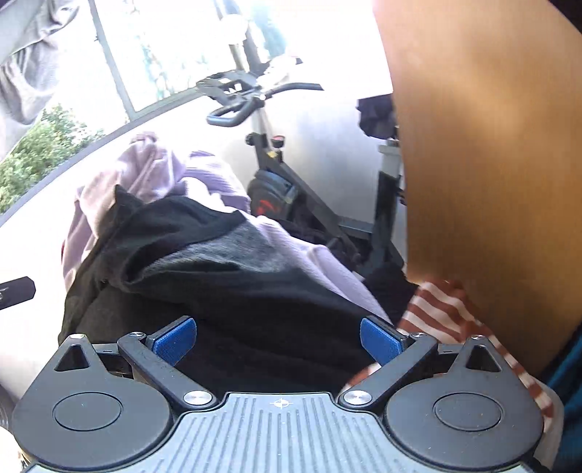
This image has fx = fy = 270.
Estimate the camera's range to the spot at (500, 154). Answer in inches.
7.9 in

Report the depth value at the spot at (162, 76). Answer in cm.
103.1 cm

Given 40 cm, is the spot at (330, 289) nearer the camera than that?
yes

